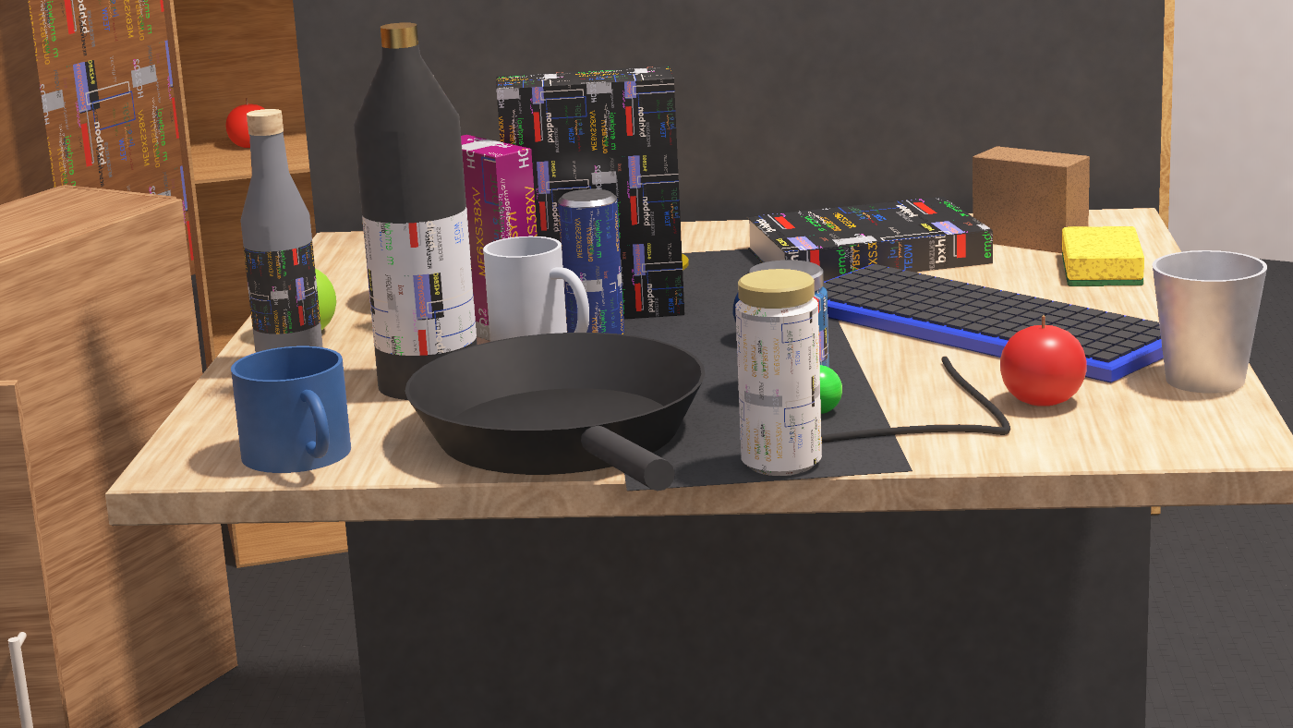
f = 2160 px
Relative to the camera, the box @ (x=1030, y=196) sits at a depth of 7.1 ft.
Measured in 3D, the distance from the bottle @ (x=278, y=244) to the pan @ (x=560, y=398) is 0.9 ft.
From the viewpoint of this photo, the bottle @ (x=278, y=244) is 6.2 ft away.
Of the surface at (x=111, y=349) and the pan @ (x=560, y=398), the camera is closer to the pan @ (x=560, y=398).
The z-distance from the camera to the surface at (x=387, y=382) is 6.1 ft.
